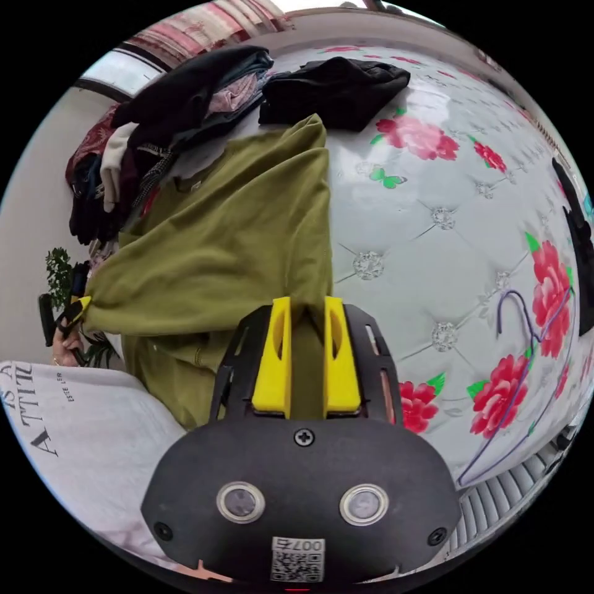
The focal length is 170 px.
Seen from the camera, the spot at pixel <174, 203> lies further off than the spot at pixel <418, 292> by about 13.7 centimeters.
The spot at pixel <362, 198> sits 17.6 centimeters from the camera.
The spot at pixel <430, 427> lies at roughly 13.5 centimeters from the camera.
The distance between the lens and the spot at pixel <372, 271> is 17.0 centimeters.
